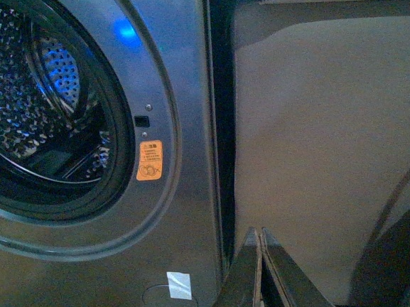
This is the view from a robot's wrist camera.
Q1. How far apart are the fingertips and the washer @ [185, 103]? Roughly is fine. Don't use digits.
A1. two hundred forty-nine millimetres

